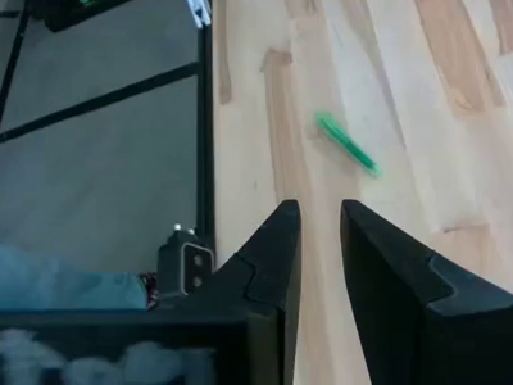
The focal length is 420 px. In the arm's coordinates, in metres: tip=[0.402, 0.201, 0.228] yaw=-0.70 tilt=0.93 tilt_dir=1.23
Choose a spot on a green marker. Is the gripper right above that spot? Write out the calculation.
Green marker: pixel (328, 123)
Going straight down, the gripper lands at: (440, 318)
Error right in the image ≈ -0.072 m
Error up in the image ≈ 0.172 m
Image right, in the arm's axes = (cos(yaw), sin(yaw)) = (cos(-0.70), sin(-0.70)) = (0.765, -0.644)
Image up, in the arm's axes = (-sin(yaw), cos(yaw)) = (0.644, 0.765)
Move = error right * image right + error up * image up = -0.072 * (0.765, -0.644) + 0.172 * (0.644, 0.765) = (0.056, 0.178) m
Target = tip + move = (0.402, 0.201) + (0.056, 0.178) = (0.458, 0.379) m
Length of the move = sqrt(0.056^2 + 0.178^2) = 0.187 m
Lined up (within 0.02 m)? 0.187 >= 0.02, so no
